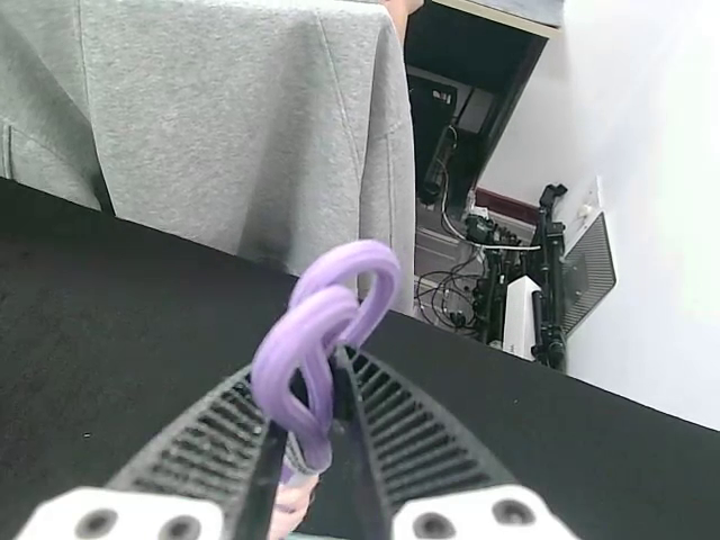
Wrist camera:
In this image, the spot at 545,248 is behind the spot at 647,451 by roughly one hundred six centimetres.
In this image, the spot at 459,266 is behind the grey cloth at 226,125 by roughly one hundred fifteen centimetres.
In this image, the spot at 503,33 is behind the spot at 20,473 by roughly one hundred twenty-six centimetres.
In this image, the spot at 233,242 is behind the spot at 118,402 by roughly eighteen centimetres.
